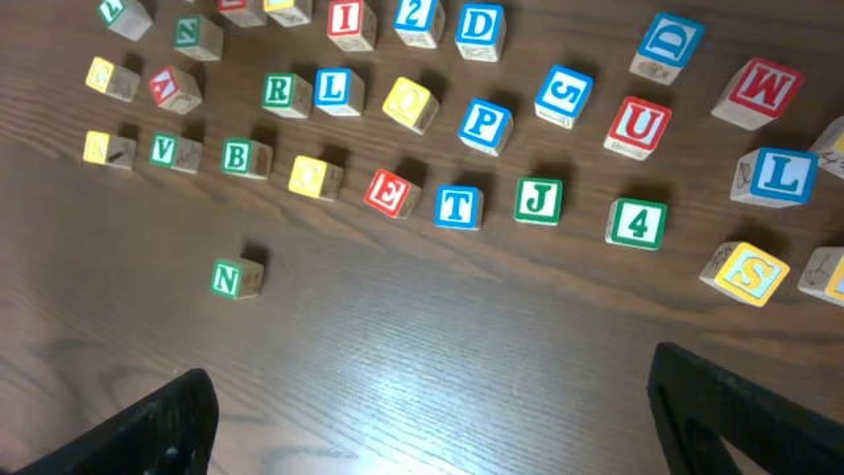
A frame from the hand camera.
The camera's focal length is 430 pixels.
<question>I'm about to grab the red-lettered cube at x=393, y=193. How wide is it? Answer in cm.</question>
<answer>My estimate is 3.7 centimeters.</answer>
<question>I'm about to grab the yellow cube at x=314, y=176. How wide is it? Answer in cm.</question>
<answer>My estimate is 4.1 centimeters.</answer>
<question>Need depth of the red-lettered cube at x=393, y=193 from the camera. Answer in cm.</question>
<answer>I'd say 32.7 centimeters.</answer>
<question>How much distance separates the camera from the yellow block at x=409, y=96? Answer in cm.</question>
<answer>I'd estimate 32.5 centimeters.</answer>
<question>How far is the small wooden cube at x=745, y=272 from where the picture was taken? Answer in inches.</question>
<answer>About 10.2 inches from the camera.</answer>
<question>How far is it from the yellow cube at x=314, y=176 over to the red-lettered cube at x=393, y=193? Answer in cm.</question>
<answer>Around 7.0 centimeters, point to point.</answer>
